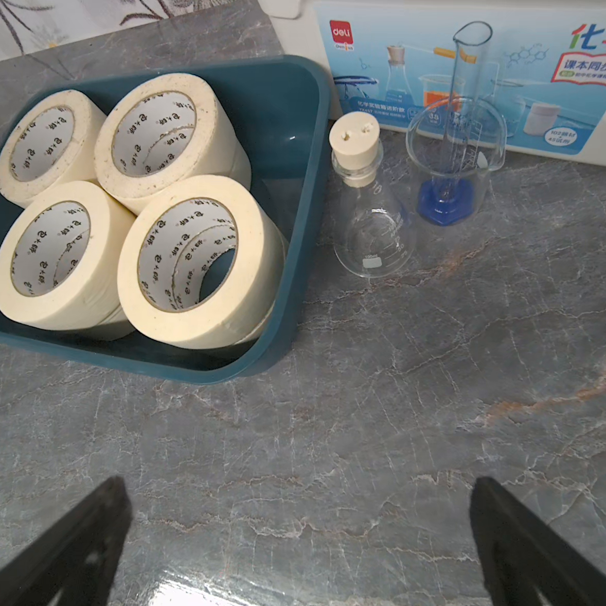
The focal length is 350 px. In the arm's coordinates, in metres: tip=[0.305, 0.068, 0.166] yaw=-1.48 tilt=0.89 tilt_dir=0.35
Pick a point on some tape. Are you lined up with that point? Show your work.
Tape: pixel (191, 267)
Where the gripper would land if lowered vertically: (366, 470)
Gap right in the picture ≈ -0.131 m
Gap up in the picture ≈ 0.142 m
Picture right, in the arm's axes = (cos(yaw), sin(yaw)) = (cos(-1.48), sin(-1.48)) = (0.091, -0.996)
Picture up, in the arm's axes = (-sin(yaw), cos(yaw)) = (0.996, 0.091)
Move = gap right × picture right + gap up × picture up = -0.131 × (0.091, -0.996) + 0.142 × (0.996, 0.091) = (0.130, 0.143) m
New position = tip + move = (0.305, 0.068) + (0.130, 0.143) = (0.435, 0.211) m
Distance to move = √(0.130² + 0.143²) = 0.193 m
Lined up (within 0.02 m)? 0.193 ≥ 0.02, so no
